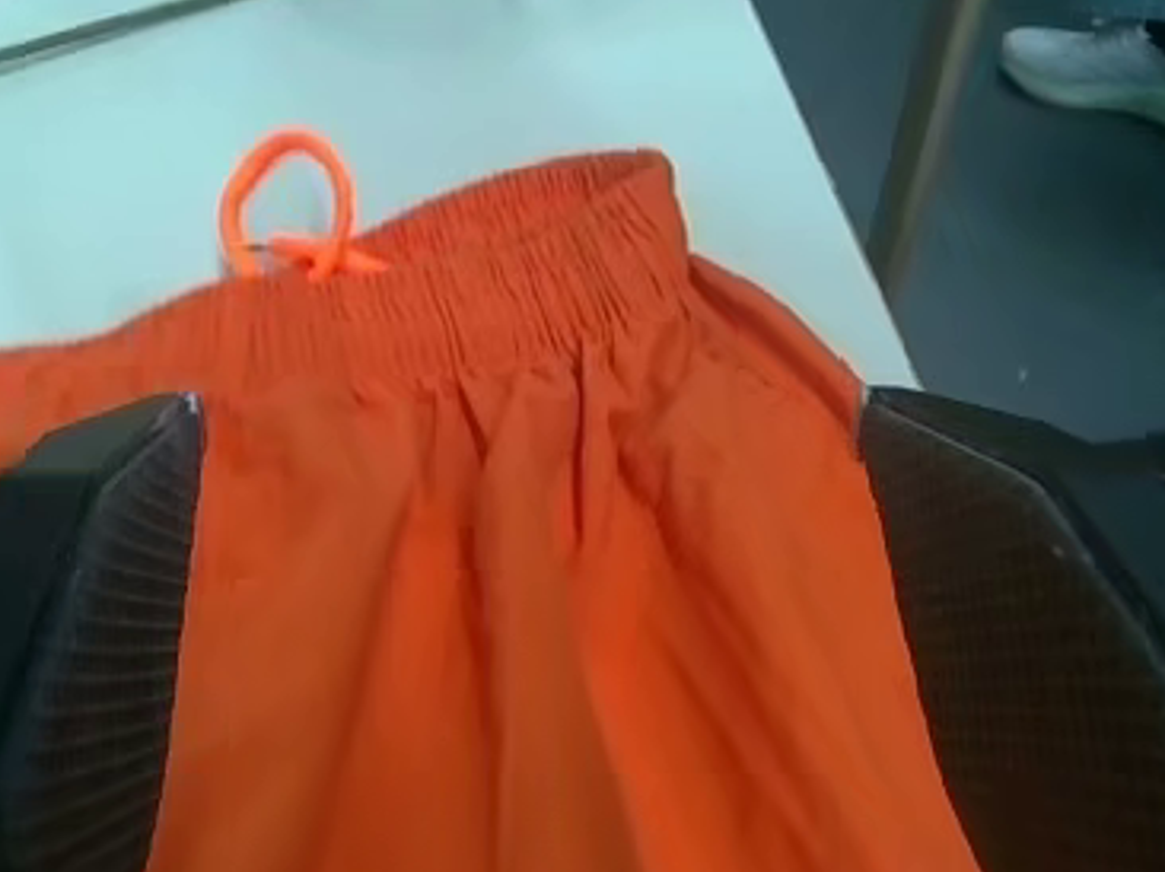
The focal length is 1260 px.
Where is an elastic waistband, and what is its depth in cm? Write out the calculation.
Position in the image: (542, 259)
Endpoints: (131, 374), (684, 223)
Apparent size = √((684 − 131)² + (374 − 223)²) = 573 px
Physical size ≈ 10.6 cm
Depth = focal length × physical size ÷ apparent size = 1260 × 10.6 ÷ 573 = 23.3 cm
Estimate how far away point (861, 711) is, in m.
0.180
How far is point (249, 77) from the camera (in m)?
0.340
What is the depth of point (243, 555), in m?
0.207
